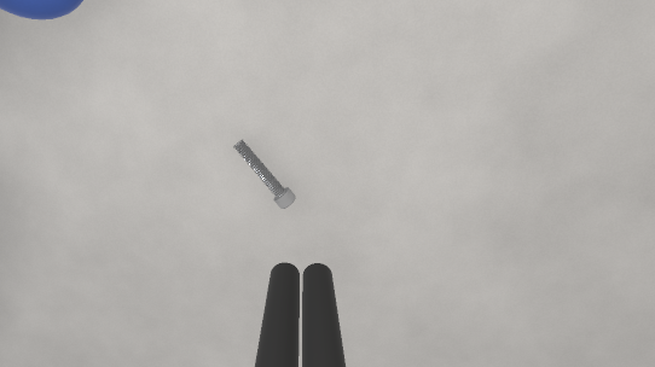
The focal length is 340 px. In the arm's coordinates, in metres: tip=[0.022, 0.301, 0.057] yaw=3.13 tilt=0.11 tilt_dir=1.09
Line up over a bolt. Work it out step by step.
Bolt: pixel (266, 175)
Spot straight below the gripper: (306, 227)
Error right in the image ≈ -0.018 m
Error up in the image ≈ 0.030 m
Image right, in the arm's axes = (cos(yaw), sin(yaw)) = (cos(3.13), sin(3.13)) = (-1.000, 0.012)
Image up, in the arm's axes = (-sin(yaw), cos(yaw)) = (-0.012, -1.000)
Move = error right × image right + error up × image up = -0.018 × (-1.000, 0.012) + 0.030 × (-0.012, -1.000) = (0.018, -0.030) m
Target = tip + move = (0.022, 0.301) + (0.018, -0.030) = (0.040, 0.271) m
Length of the move = √(0.018² + (-0.030)²) = 0.035 m
Lined up already (within 0.02 m)? 0.035 ≥ 0.02, so no
